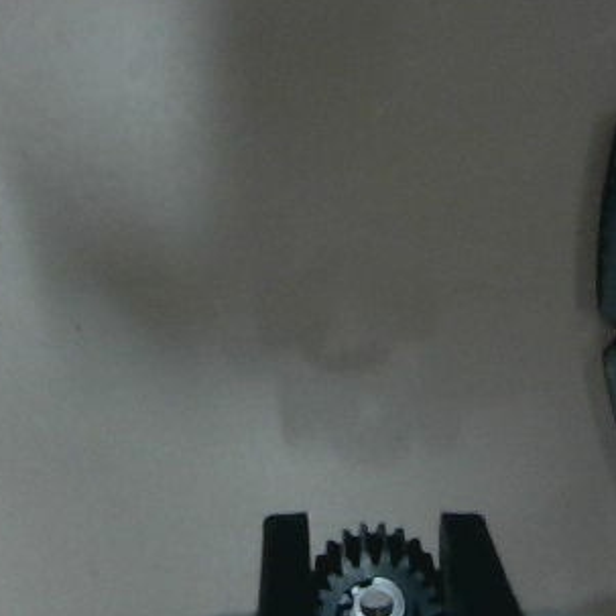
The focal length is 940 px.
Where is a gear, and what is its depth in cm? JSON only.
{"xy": [379, 582], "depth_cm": 14.1}
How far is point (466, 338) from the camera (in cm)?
19.7
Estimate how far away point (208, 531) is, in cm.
20.6
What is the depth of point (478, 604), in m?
0.125
